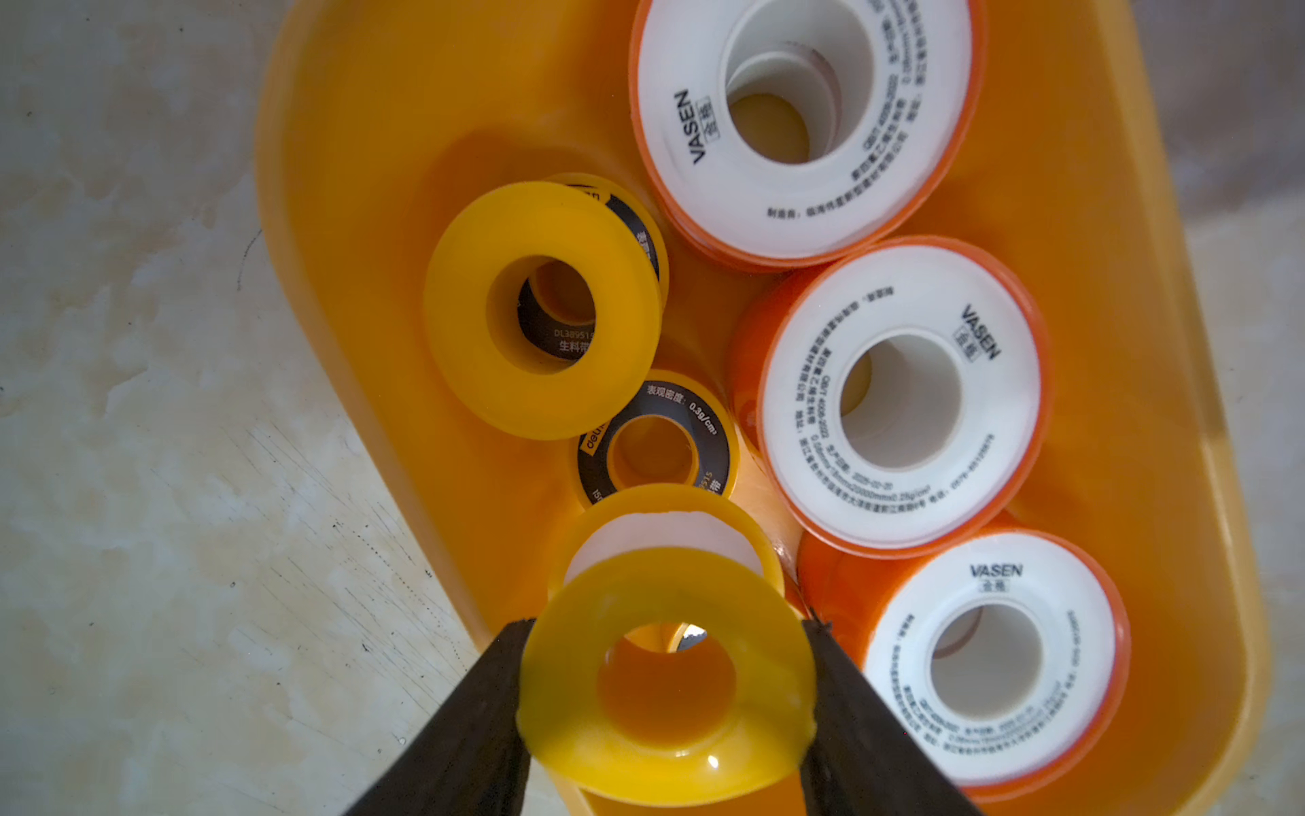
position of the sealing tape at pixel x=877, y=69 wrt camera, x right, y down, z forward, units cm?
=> (4.5, -6.2, 9.3)
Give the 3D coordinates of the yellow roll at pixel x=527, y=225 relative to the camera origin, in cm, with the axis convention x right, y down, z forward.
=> (-2.9, -3.6, 10.4)
